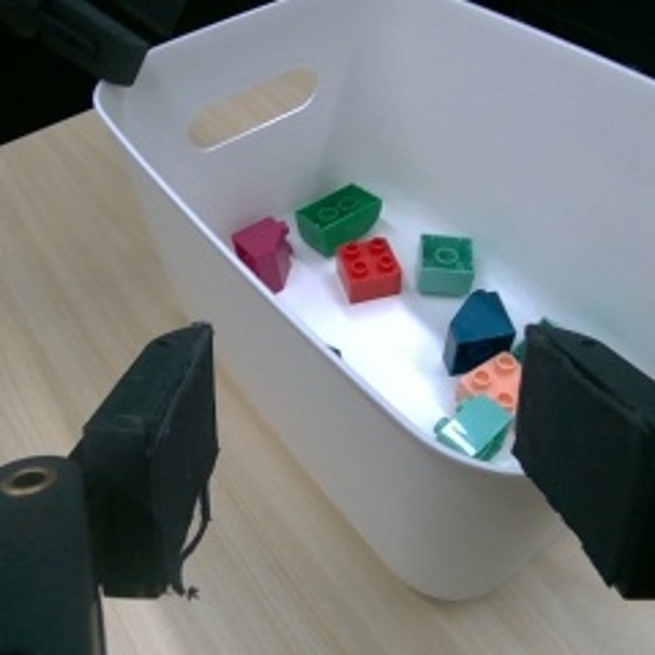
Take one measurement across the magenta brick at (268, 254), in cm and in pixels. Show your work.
True span ≈ 3.9 cm
Opposite edges: (254, 225), (284, 284)
Span in the image = sqrt((284 - 254)^2 + (284 - 225)^2) = 66 px
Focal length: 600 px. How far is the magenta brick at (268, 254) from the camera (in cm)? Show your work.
Distance from the camera = focal length * true span / span in the image = 600 * 3.9 / 66 = 35.5 cm
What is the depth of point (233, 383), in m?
0.33
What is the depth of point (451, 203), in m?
0.36
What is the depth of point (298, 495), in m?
0.29
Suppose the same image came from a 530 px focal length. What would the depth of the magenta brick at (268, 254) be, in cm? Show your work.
Distance from the camera = focal length * true span / span in the image = 530 * 3.9 / 66 = 31.3 cm
